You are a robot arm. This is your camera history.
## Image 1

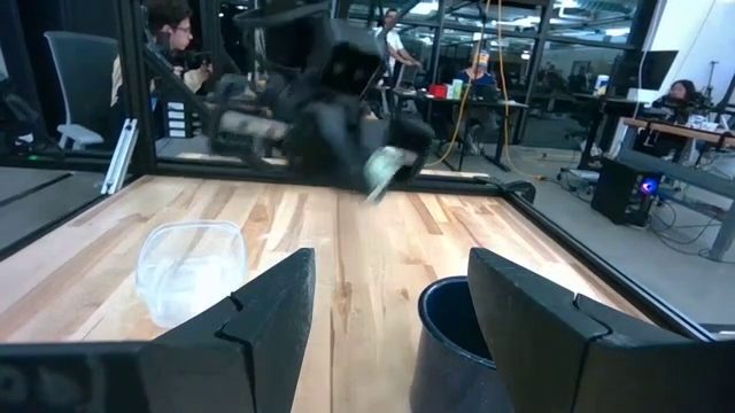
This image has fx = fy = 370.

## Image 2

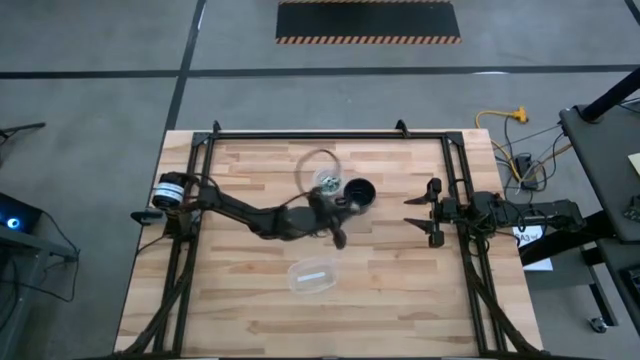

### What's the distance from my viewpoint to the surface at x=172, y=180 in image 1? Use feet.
2.2 ft

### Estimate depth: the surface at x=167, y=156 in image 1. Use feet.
2.5 ft

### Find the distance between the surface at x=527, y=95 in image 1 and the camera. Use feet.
13.9 ft

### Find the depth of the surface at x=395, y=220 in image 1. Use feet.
2.0 ft

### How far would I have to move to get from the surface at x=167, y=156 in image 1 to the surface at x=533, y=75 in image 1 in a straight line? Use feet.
14.3 ft

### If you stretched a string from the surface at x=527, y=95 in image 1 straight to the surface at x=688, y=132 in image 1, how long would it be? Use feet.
5.8 ft

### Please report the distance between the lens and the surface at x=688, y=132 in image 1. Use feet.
8.8 ft

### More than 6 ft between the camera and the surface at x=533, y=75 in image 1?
Yep

